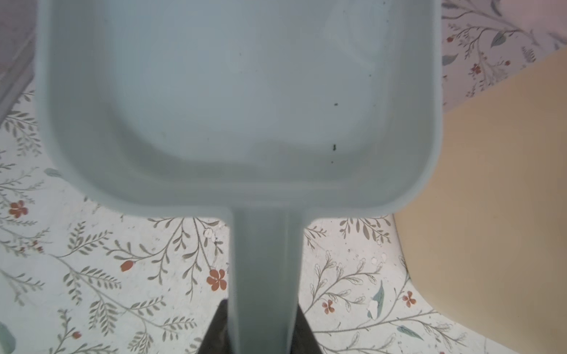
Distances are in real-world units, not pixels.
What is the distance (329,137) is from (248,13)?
52 mm

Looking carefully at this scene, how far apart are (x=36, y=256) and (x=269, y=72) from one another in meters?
0.247

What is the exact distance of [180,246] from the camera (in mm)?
217

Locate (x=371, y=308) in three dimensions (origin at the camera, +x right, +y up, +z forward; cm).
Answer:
(8.6, -12.2, 25.3)

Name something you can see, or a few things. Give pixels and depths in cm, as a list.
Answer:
- pale dustpan (232,70): 8.7 cm

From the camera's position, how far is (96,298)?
7.62 inches

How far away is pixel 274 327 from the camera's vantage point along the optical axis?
0.073 metres

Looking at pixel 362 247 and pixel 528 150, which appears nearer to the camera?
pixel 528 150

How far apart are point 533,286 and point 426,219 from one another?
78 millimetres

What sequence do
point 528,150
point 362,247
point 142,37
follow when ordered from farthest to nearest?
1. point 362,247
2. point 528,150
3. point 142,37

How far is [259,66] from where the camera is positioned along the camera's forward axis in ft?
0.293

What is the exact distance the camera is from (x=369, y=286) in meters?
0.257

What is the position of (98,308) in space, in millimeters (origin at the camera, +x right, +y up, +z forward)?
(-157, -105, 193)

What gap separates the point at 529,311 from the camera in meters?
0.163

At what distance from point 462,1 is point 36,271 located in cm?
56.7

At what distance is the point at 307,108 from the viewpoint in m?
0.096

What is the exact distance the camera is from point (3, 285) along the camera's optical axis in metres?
0.177

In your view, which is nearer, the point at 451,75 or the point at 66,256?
the point at 66,256
